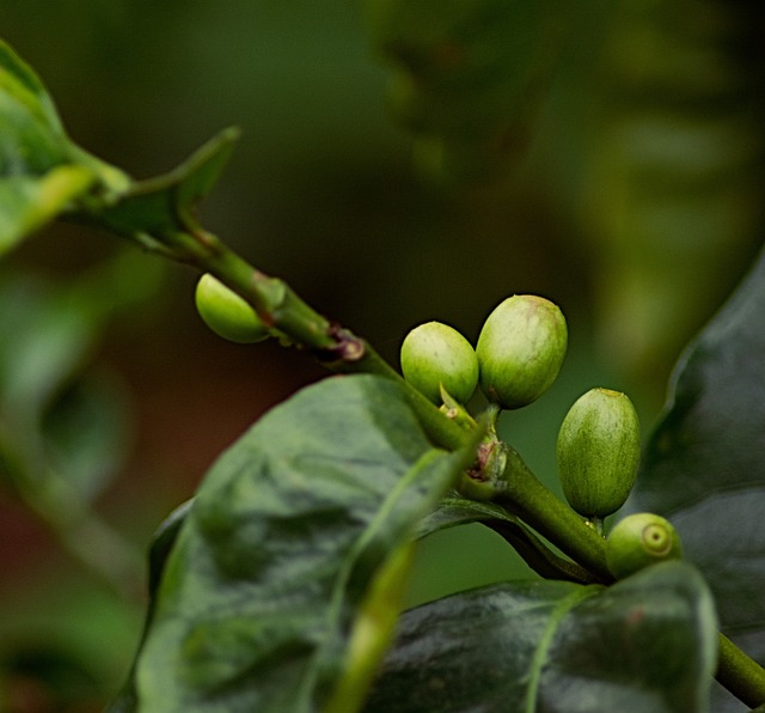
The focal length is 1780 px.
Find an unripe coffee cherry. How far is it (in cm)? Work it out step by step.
Location: (599, 452)
Opposite edges: (592, 517), (605, 389)
Span in the image = sqrt((605 - 592)^2 + (517 - 389)^2) = 129 px
True span: about 1.5 cm
Depth = focal length * true span / span in the image = 1780 * 1.5 / 129 = 20.7 cm
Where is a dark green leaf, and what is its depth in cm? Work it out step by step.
Location: (292, 553)
Opposite edges: (184, 708), (399, 388)
Span in the image = sqrt((399 - 184)^2 + (708 - 388)^2) = 386 px
True span: about 4.1 cm
Depth = focal length * true span / span in the image = 1780 * 4.1 / 386 = 18.9 cm
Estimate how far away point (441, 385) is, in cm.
20.9
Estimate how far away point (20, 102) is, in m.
0.188
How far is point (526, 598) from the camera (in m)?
0.206
